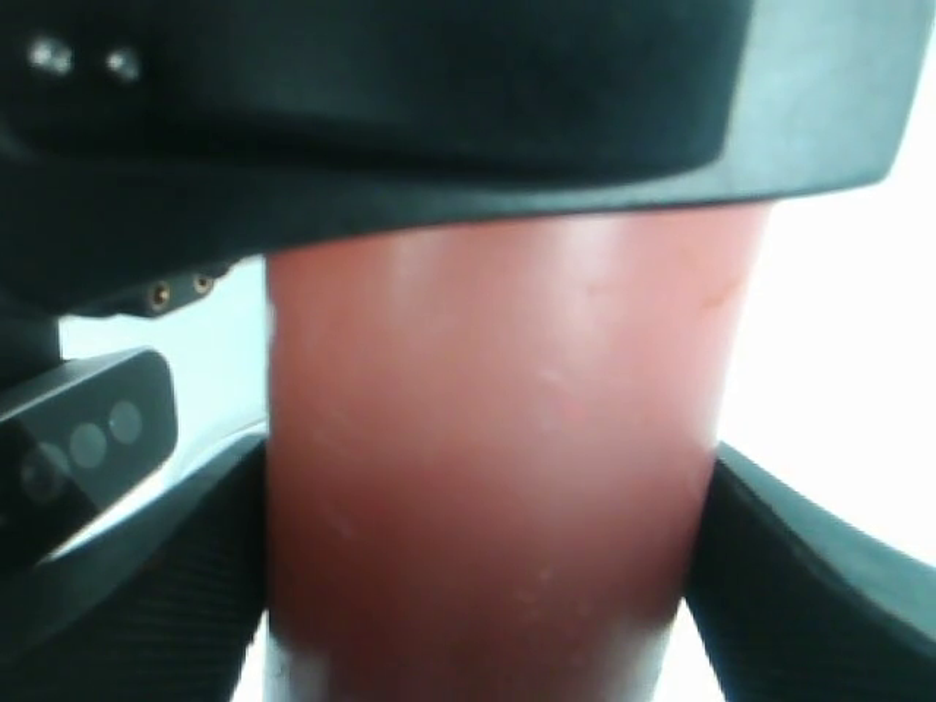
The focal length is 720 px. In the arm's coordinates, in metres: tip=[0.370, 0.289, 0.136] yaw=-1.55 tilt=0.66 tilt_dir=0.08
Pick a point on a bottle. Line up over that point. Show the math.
Bottle: pixel (497, 410)
Where the gripper would land: (478, 536)
Offset right in the image ≈ 0.002 m
Offset up in the image ≈ 0.009 m
Image right, in the arm's axes = (cos(yaw), sin(yaw)) = (cos(-1.55), sin(-1.55)) = (0.021, -1.000)
Image up, in the arm's axes = (-sin(yaw), cos(yaw)) = (1.000, 0.021)
Move = offset right · image right + offset up · image up = 0.002 · (0.021, -1.000) + 0.009 · (1.000, 0.021) = (0.009, -0.002) m
New position = tip + move = (0.370, 0.289) + (0.009, -0.002) = (0.379, 0.287) m
Length of the move = √(0.009² + (-0.002)²) = 0.009 m
Lined up already (within 0.02 m)? 0.009 < 0.02, so yes
